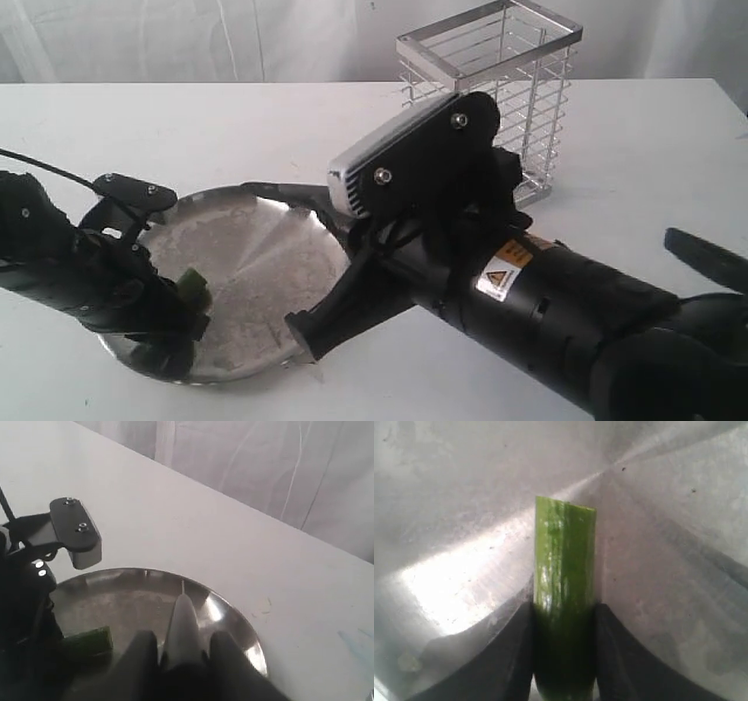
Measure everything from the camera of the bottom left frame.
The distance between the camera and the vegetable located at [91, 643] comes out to fourteen inches.
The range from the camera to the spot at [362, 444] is twenty-five inches.
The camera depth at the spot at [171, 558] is twenty-one inches.
